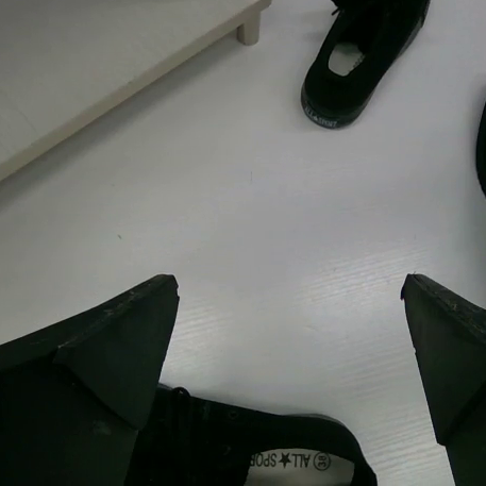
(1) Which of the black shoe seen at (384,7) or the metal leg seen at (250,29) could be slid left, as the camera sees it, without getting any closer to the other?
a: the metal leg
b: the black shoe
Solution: a
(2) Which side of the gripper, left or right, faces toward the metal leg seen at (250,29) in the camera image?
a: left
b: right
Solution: a
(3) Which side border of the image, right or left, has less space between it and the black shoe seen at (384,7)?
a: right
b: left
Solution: a
